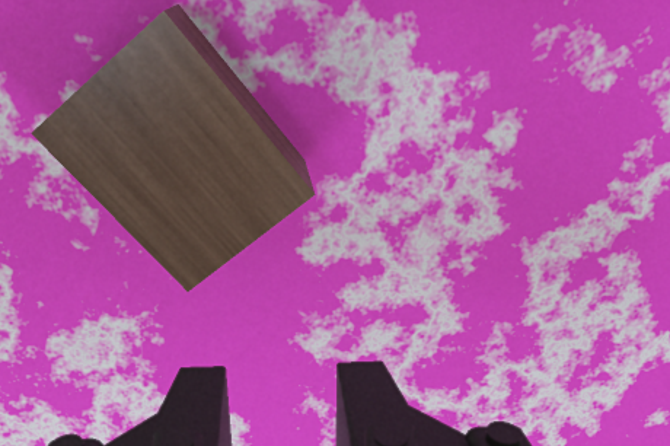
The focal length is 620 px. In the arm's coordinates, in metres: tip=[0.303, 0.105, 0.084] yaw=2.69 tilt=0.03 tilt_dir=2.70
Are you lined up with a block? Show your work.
Block: at (178, 150)
Going straight down, the gripper lands at: (265, 193)
Gap right in the image ~ -0.025 m
Gap up in the image ~ 0.027 m
Image right, in the arm's axes = (cos(yaw), sin(yaw)) = (cos(2.69), sin(2.69)) = (-0.900, 0.436)
Image up, in the arm's axes = (-sin(yaw), cos(yaw)) = (-0.436, -0.900)
Move = gap right * image right + gap up * image up = -0.025 * (-0.900, 0.436) + 0.027 * (-0.436, -0.900) = (0.011, -0.035) m
New position = tip + move = (0.303, 0.105) + (0.011, -0.035) = (0.314, 0.070) m
Length of the move = sqrt(0.011**2 + (-0.035)**2) = 0.037 m
Lined up (within 0.02 m)? 0.037 >= 0.02, so no
